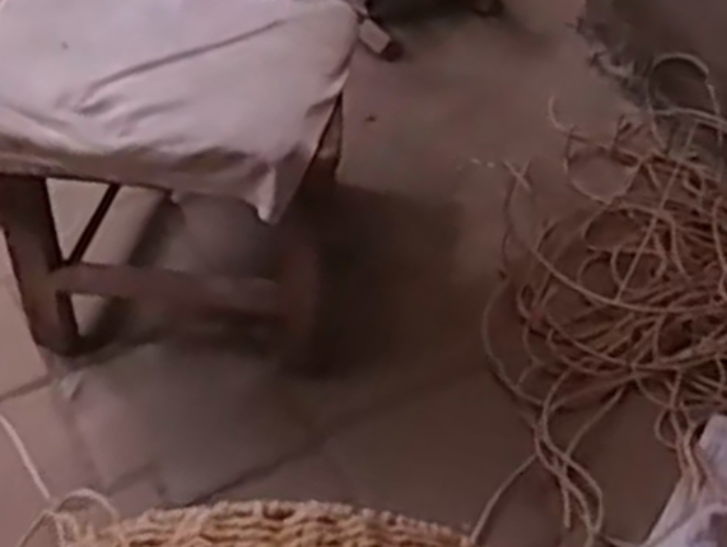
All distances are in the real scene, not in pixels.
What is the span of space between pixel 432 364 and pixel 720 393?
12.09 inches

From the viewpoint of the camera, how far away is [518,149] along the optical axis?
4.546 feet

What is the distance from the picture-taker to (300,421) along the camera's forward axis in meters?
1.089

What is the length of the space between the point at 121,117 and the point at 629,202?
708 mm

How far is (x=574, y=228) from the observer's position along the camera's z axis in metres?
1.292

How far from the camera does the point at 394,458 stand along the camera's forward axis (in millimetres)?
1045

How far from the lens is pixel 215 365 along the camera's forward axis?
116.0 cm

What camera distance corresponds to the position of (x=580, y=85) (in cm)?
149.8

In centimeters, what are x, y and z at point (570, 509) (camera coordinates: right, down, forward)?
(19.9, 22.6, 105.0)

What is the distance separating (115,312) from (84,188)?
149 millimetres

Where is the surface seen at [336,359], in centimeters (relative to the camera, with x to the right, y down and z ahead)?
(-2.8, 9.1, 115.2)

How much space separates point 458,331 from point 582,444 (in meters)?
0.174

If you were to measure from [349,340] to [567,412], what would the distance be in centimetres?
24.3

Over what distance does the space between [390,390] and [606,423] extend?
229mm

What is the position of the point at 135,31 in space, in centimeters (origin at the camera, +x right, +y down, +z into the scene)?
(-21.5, -22.8, 98.9)

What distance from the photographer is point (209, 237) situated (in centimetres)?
125.9

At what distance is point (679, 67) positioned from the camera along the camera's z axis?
1.371 m

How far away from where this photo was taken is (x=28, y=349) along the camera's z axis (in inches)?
44.35
